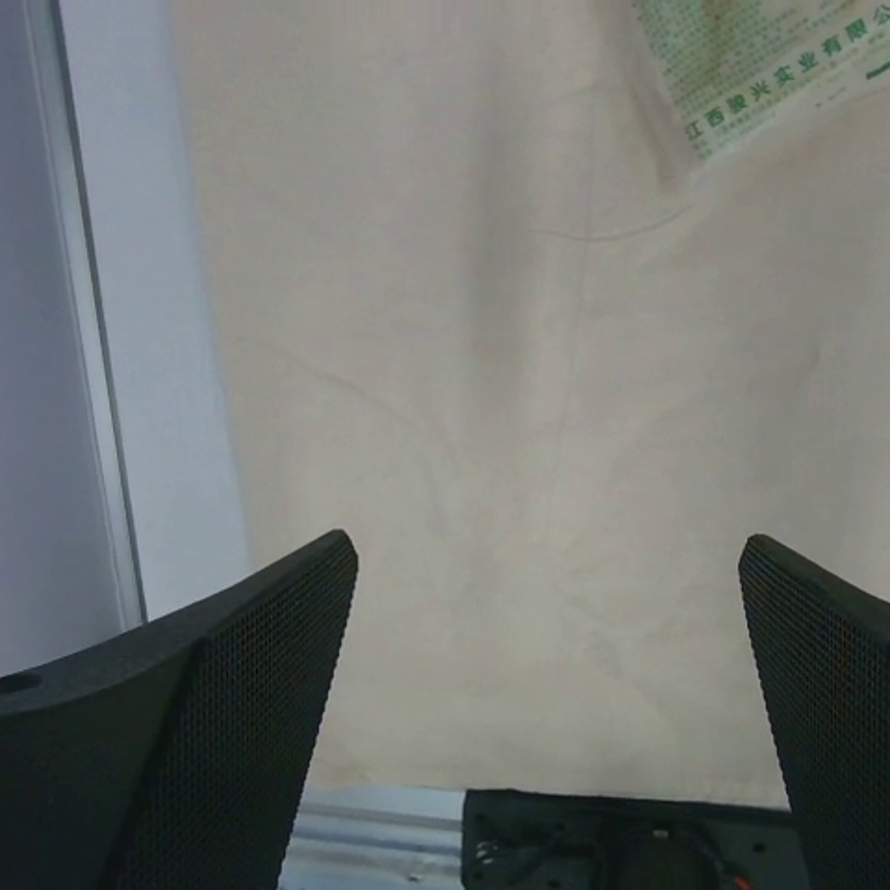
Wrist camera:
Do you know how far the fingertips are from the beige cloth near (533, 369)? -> 0.150 m, roughly.
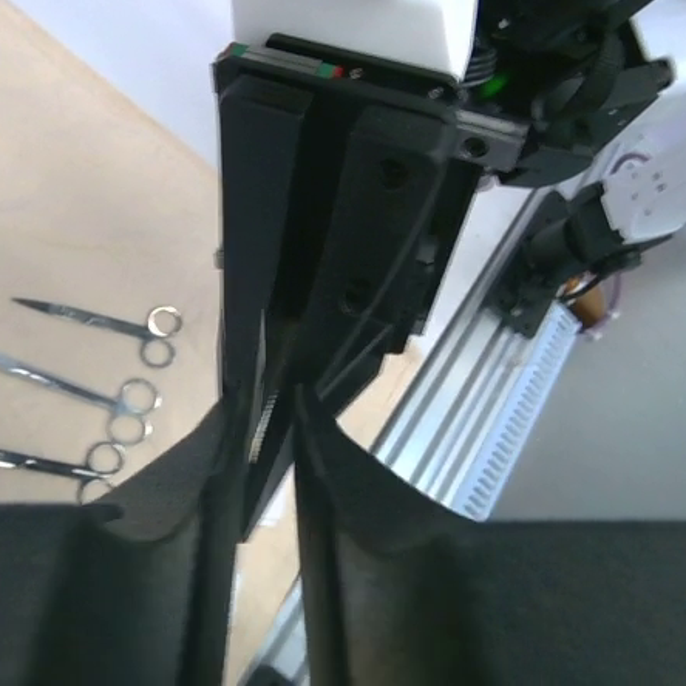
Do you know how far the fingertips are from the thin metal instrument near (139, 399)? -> 0.354 m, roughly.
